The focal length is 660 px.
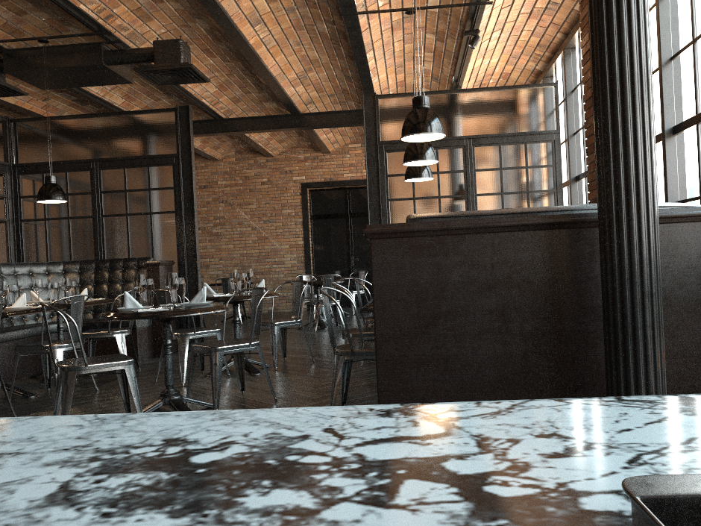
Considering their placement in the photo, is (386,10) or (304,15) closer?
(386,10)

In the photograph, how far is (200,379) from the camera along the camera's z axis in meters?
6.15

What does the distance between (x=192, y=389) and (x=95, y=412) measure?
92 centimetres

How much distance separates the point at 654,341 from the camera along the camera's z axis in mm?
2273

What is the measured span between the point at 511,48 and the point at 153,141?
4.77 metres

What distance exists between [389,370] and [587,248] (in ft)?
3.03

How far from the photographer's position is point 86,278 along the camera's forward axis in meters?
8.05

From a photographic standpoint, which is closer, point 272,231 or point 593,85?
point 593,85

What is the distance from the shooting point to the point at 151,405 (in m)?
4.55

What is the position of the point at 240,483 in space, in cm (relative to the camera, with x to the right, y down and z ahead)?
(-5, 10, 31)

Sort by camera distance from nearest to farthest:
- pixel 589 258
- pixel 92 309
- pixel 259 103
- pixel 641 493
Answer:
pixel 641 493
pixel 589 258
pixel 92 309
pixel 259 103

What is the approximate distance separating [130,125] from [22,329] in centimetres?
295

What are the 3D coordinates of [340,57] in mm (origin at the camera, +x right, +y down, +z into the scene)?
(-127, -2602, 8411)

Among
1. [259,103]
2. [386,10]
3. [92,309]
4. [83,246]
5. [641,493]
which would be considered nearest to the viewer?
[641,493]

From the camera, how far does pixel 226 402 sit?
16.4ft

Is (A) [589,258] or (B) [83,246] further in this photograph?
(B) [83,246]

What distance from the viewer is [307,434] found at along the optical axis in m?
0.40

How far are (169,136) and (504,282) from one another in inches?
263

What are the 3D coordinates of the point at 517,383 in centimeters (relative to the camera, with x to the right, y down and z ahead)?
(67, 48, 262)

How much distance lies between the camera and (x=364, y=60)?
319 inches

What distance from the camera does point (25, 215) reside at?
857 cm

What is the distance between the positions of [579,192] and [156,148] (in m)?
5.23

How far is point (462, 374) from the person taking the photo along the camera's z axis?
2642mm
